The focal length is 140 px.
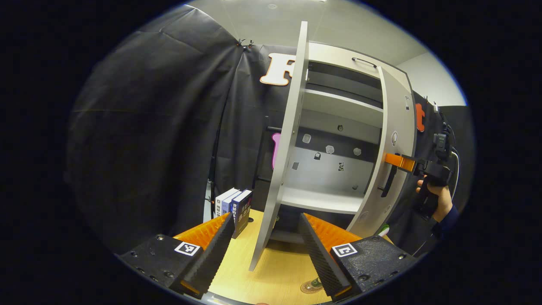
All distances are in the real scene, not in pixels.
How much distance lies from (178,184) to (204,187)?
156 millimetres

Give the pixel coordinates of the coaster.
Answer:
(310, 288)

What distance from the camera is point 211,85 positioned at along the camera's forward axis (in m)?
0.547

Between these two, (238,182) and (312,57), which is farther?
(238,182)

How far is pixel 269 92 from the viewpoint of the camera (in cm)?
72.3

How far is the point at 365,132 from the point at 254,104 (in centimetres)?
64.4

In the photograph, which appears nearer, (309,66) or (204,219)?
(309,66)

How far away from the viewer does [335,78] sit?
1.638 ft

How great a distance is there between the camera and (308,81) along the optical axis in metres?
0.624

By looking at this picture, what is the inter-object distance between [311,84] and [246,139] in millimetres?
519

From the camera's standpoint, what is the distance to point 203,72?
461 millimetres

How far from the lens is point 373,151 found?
60.6 cm

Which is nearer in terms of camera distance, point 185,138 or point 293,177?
point 185,138

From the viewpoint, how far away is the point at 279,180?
0.195 m

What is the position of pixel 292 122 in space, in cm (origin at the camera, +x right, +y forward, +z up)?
(3.0, 18.6, 4.7)

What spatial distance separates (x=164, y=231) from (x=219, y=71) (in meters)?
1.042

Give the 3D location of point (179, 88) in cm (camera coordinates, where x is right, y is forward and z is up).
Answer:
(-34.9, 39.0, 28.1)

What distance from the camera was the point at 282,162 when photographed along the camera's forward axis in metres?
0.193
